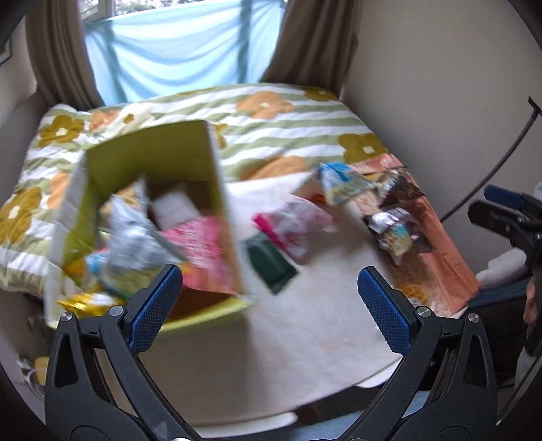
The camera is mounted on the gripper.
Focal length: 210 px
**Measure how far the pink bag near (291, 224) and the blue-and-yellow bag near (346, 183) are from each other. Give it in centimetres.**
11.4 centimetres

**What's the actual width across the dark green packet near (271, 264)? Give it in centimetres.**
4.9 centimetres

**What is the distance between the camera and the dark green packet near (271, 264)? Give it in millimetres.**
309 millimetres

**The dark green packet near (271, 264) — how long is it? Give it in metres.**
0.096 metres

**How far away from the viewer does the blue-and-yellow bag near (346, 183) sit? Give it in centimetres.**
33.2 centimetres

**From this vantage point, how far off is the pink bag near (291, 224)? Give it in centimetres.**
32.2 centimetres

